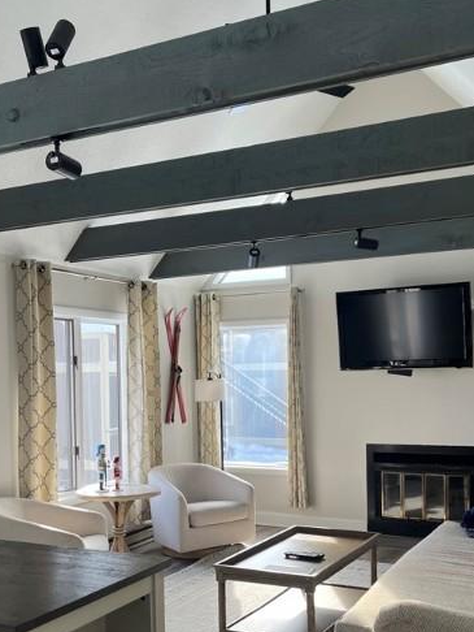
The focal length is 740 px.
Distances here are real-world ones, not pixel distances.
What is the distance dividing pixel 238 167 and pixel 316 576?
7.16 ft

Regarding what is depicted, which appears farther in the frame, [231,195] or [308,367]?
[308,367]

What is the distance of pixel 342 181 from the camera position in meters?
3.53

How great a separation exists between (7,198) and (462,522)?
365 centimetres

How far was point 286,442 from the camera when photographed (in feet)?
24.7

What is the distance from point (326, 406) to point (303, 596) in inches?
106

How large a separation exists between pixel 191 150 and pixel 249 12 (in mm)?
1123

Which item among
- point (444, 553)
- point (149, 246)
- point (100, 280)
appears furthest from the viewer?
point (100, 280)

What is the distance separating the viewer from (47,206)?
14.6 ft

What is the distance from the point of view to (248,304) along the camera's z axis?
25.3ft

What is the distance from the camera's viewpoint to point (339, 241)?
5.92 meters

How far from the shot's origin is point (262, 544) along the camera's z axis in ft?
15.2

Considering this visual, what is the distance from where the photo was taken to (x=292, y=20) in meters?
2.43

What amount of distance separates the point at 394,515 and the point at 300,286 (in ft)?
7.76

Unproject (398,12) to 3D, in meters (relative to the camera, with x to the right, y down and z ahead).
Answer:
(0.47, -0.89, 2.29)

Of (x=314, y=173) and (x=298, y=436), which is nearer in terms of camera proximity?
(x=314, y=173)

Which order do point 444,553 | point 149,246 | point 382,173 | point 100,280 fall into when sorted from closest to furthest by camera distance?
point 382,173 → point 444,553 → point 149,246 → point 100,280

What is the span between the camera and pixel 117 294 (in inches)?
269

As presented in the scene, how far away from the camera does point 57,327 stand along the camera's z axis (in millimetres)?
6271

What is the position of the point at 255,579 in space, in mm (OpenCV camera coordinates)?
(102, 1447, 3974)

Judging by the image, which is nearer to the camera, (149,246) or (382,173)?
(382,173)

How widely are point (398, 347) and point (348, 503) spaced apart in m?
1.61

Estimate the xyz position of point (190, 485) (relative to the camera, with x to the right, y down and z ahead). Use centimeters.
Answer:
(-42, 152, 652)
